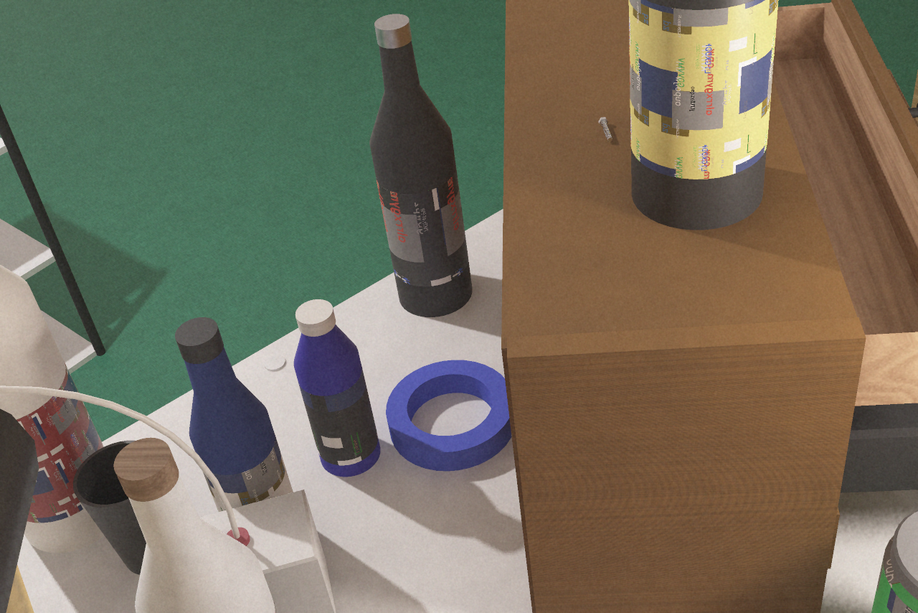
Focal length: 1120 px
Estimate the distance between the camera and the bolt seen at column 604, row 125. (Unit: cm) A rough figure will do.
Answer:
about 83 centimeters
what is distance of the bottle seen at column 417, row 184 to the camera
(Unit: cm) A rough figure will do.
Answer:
about 101 centimeters
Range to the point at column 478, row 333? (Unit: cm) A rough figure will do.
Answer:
about 109 centimeters
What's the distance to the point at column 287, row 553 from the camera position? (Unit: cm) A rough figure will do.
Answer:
about 80 centimeters
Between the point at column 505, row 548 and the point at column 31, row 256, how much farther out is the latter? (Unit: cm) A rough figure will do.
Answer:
about 131 centimeters
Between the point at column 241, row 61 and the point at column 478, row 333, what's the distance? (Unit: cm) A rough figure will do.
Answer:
about 246 centimeters
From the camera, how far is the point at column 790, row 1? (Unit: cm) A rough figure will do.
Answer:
about 324 centimeters
